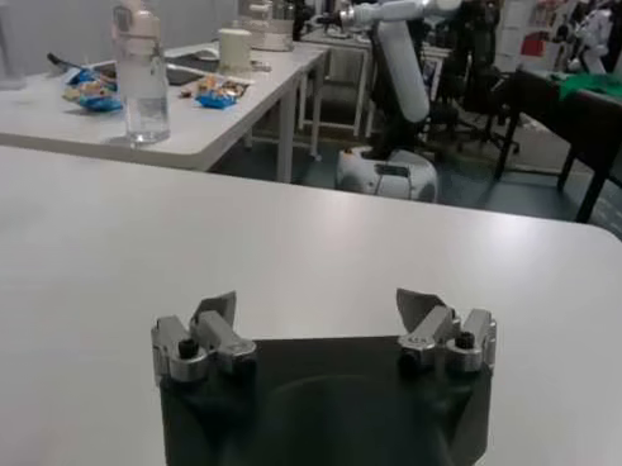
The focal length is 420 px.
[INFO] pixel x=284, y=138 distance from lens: 71.7 in.
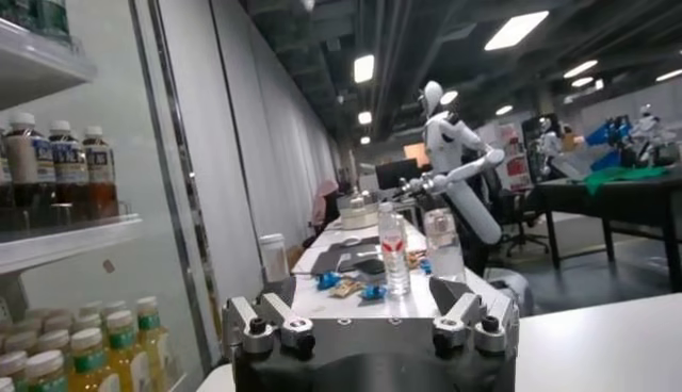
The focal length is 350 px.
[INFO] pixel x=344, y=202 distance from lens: 91.3 in.
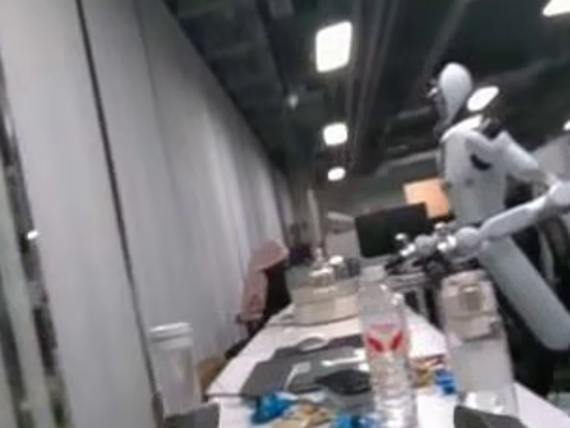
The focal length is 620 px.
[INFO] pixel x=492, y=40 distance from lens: 292.1 in.
